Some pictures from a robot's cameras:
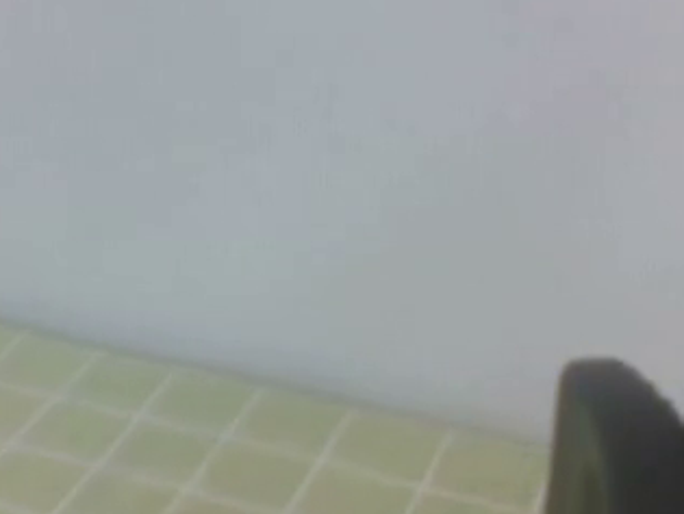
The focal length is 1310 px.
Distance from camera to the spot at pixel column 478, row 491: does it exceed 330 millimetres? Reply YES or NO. YES.
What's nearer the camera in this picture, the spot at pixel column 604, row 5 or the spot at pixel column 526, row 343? The spot at pixel column 604, row 5.
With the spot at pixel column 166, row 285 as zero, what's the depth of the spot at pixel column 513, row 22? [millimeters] -138 millimetres.
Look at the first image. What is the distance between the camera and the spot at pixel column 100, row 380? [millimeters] 650 millimetres.
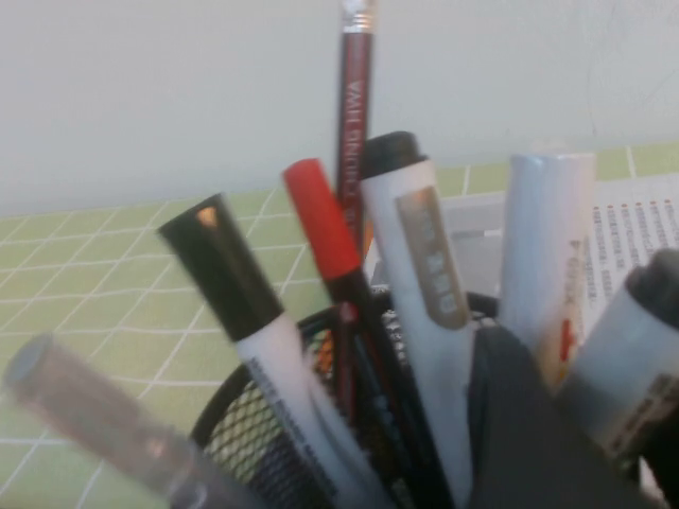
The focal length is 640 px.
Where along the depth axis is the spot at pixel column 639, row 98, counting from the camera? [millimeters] 402 millimetres.
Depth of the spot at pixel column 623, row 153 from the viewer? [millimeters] 412 millimetres.
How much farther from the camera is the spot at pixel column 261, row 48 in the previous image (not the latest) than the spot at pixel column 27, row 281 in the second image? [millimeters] 102 millimetres.
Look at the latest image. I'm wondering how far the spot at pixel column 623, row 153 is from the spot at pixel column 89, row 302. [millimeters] 354 millimetres.
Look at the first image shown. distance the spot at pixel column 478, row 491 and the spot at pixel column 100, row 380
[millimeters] 197 millimetres.
